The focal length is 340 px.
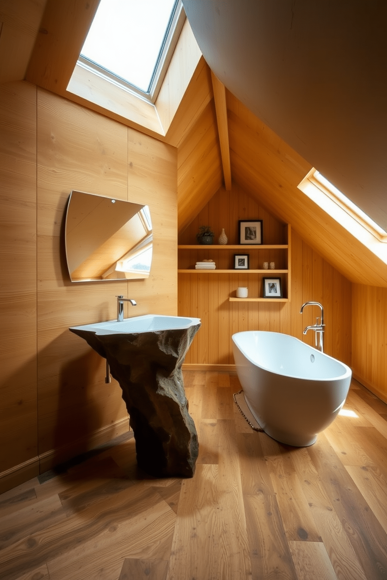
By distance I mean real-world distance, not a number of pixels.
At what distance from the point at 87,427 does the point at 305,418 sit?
1428 mm

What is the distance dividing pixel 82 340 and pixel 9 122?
132 cm

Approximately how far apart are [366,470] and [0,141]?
9.12 ft

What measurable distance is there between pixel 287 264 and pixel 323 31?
10.4 ft

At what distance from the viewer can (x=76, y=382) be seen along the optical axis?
2.19 metres

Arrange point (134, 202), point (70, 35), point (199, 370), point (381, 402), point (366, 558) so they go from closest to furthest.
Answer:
point (366, 558) < point (70, 35) < point (134, 202) < point (381, 402) < point (199, 370)

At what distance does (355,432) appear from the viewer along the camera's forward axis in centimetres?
254

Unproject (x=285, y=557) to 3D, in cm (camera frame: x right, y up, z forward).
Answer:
(38, -110, 138)

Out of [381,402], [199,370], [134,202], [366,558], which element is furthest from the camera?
[199,370]

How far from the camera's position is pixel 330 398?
2.02 meters

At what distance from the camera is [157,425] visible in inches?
76.2

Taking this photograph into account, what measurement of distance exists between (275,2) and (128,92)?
5.36ft

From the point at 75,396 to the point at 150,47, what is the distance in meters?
2.44

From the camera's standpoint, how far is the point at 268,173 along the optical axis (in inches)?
124

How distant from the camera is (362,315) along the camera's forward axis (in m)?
3.74

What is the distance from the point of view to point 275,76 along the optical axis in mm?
1460

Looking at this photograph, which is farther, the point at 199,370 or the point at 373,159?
the point at 199,370

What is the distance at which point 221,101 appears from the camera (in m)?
2.44

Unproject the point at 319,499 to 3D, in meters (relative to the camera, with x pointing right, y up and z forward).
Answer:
(0.66, -1.09, 1.76)

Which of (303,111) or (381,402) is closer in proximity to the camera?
(303,111)

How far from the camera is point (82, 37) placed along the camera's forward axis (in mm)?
1732

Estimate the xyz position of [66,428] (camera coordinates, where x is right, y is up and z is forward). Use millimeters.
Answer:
(-802, -882, 2137)

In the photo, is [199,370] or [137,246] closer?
[137,246]
